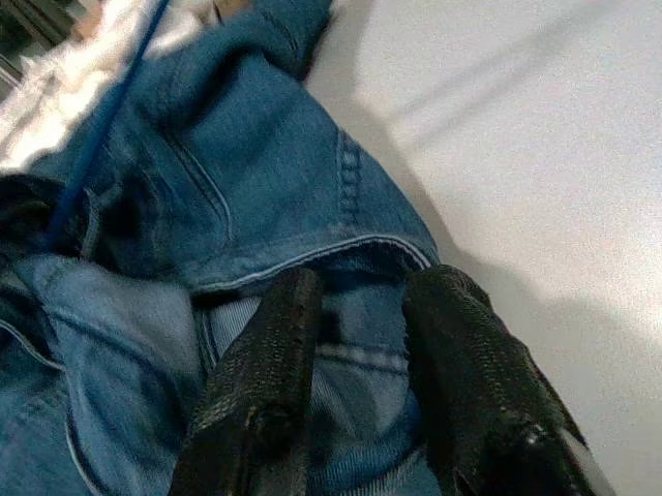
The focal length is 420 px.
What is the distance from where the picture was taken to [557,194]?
0.505 ft

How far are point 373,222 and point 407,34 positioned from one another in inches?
6.88

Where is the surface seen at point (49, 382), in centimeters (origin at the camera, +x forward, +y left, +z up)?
(16.5, 11.2, -5.5)

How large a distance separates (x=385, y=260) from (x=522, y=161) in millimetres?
82

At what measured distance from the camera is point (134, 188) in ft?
0.74

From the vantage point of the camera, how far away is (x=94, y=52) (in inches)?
19.01

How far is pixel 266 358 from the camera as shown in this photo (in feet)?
0.22

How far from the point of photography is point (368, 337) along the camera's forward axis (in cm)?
12.1

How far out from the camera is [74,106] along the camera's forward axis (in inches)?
18.69

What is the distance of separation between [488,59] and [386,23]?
0.356ft

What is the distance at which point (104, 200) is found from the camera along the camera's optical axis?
0.23 meters

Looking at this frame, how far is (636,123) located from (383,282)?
11.4 centimetres

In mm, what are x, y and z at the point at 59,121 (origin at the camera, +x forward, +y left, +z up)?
(488, 319, 143)

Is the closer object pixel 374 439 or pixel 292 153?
pixel 374 439

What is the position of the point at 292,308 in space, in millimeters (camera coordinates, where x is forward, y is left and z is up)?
(77, 7, -12)

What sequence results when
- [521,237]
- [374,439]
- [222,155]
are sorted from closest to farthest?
[374,439] → [521,237] → [222,155]

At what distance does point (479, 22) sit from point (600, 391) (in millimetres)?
208

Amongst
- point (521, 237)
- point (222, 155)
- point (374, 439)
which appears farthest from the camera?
point (222, 155)

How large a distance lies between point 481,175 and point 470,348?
0.415 ft

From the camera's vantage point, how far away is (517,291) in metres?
0.14

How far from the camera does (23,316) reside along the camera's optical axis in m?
0.18

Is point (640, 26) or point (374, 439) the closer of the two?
point (374, 439)
